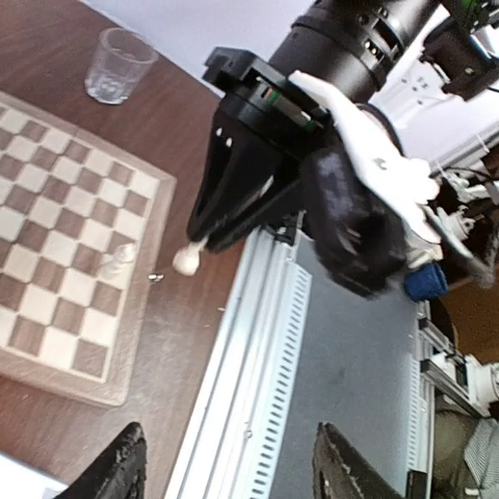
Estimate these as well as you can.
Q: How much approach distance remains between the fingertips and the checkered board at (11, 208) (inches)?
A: 8.8 inches
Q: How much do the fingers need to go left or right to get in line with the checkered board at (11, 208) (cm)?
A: left 21.3 centimetres
